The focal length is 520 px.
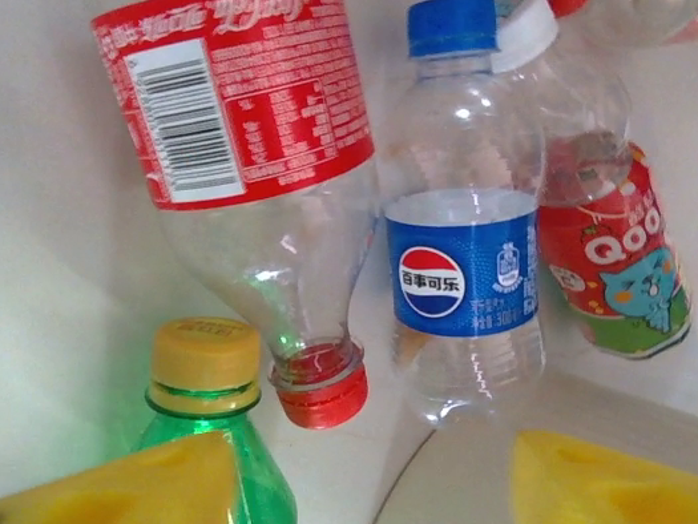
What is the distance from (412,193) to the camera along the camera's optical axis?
179mm

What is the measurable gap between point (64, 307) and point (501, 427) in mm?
196

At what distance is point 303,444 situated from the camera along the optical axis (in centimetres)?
21.5

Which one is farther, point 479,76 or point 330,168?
point 479,76

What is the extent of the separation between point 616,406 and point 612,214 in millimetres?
101

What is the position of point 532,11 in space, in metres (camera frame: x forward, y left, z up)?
(0.183, -0.065, 0.089)

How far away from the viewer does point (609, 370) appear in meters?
0.363

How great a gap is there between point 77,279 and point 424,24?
5.19 inches

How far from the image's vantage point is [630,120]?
1.029 ft

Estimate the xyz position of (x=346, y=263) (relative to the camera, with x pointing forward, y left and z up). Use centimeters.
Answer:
(14.6, 0.1, -0.1)

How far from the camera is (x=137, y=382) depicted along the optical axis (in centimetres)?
17.0

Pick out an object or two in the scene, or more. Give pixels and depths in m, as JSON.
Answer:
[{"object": "cartoon-labelled bottle", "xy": [608, 263], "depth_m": 0.238}, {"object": "green bottle", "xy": [255, 503], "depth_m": 0.150}, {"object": "red-labelled bottle", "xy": [242, 91], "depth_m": 0.111}, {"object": "blue-labelled bottle", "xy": [462, 277], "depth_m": 0.177}]

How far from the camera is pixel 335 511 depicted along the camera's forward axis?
0.234 meters

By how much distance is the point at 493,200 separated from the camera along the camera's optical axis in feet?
0.576

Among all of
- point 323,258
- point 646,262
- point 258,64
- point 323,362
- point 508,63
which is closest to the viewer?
point 258,64

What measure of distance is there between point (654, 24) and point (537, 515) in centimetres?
25.0

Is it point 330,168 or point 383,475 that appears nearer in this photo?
point 330,168

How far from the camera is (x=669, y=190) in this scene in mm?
363
